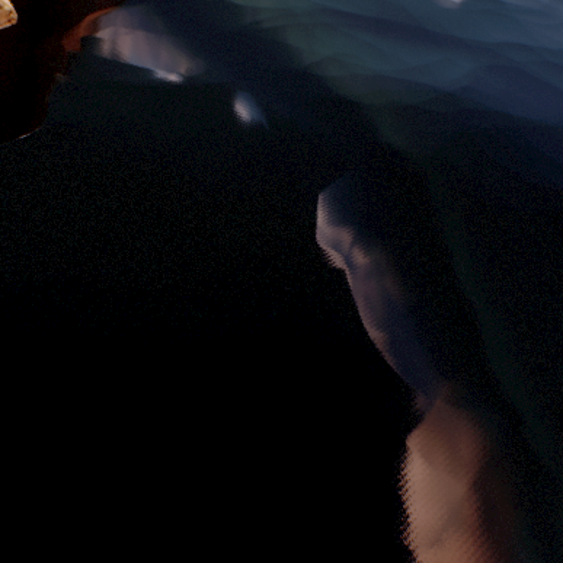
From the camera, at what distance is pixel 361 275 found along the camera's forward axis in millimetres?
9791

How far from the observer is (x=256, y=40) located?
1377cm

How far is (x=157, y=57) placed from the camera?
40.1ft

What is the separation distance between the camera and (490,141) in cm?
1341

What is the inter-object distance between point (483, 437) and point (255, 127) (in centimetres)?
821

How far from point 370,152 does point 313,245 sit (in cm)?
364

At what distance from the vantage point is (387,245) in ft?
34.3

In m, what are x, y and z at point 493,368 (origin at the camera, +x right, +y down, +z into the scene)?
(3.84, 1.59, 9.36)

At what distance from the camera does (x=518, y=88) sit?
50.7ft

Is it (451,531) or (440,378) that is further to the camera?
(440,378)

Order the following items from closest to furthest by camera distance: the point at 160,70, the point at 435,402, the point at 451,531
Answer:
1. the point at 451,531
2. the point at 435,402
3. the point at 160,70

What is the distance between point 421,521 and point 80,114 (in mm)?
10538

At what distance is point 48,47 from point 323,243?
8.98 metres

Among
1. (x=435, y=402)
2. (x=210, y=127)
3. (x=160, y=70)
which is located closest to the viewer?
(x=435, y=402)

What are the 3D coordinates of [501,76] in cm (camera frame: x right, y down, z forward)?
(687, -658, 1564)

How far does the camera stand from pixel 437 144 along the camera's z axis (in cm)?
1278

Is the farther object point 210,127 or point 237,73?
point 237,73

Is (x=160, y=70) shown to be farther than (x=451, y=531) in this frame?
Yes

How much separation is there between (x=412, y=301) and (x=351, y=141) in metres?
4.67

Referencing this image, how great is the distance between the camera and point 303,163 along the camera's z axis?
36.9 feet

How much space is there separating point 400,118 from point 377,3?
21.7 ft

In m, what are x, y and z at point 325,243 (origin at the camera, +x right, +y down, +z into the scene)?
(0.85, -0.82, 10.01)

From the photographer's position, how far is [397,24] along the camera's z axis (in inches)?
639
